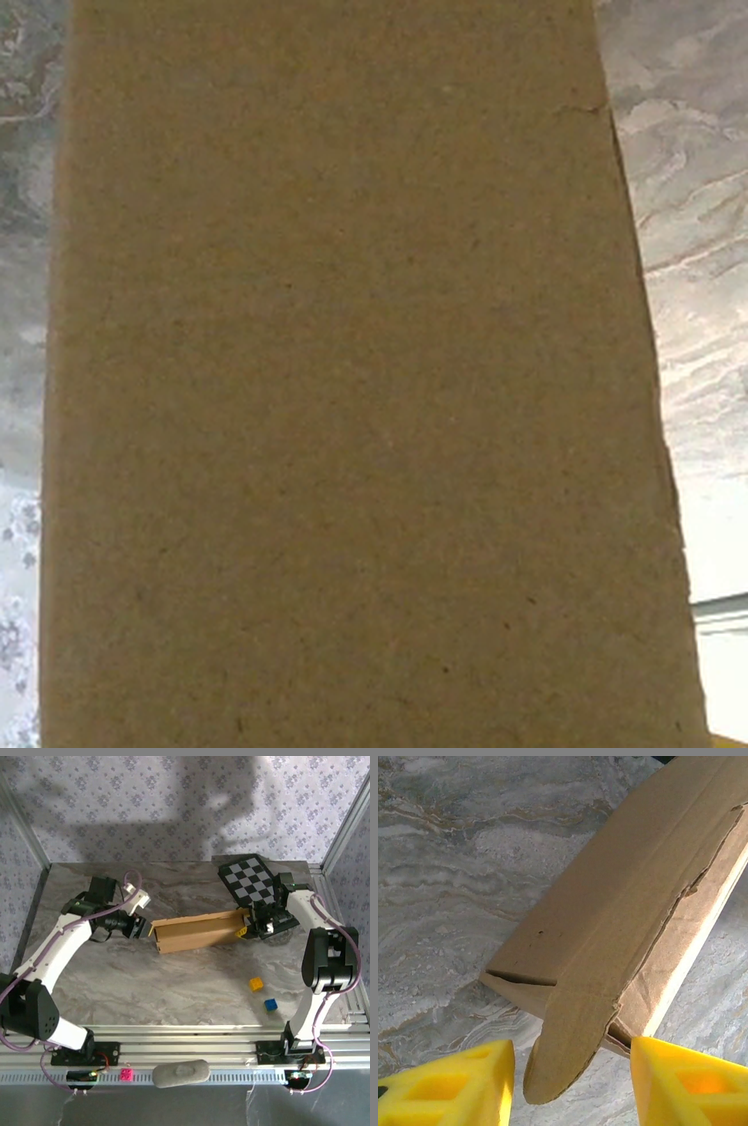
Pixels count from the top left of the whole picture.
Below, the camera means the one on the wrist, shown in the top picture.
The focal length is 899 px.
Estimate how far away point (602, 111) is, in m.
0.08
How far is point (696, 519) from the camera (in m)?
0.47
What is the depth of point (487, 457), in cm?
7.3
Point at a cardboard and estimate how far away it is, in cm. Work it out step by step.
Pixel: (340, 455)
Edge pixels: (47, 432), (661, 432)
Size in pixels = 661 - 47 = 614 px
Physical size: about 5.1 cm
Distance from the camera = focal length * physical size / size in pixels = 899 * 5.1 / 614 = 7.5 cm
